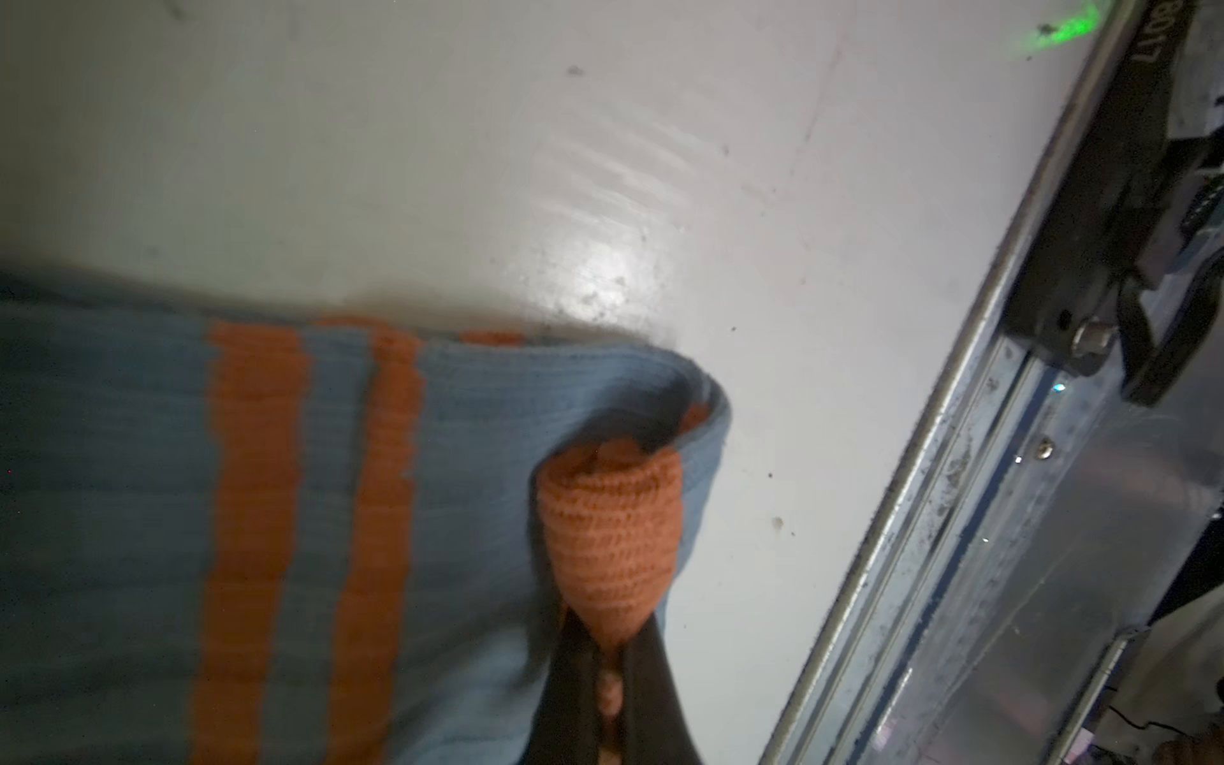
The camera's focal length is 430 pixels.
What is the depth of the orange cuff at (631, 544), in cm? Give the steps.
Real span ~ 2.4 cm
Opposite edges: (545, 544), (679, 544)
Apparent span = 679 - 545 = 134 px
Depth = focal length * real span / apparent span = 430 * 2.4 / 134 = 7.7 cm
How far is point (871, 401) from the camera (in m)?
0.129
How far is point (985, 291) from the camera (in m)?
0.137
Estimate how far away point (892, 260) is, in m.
0.114
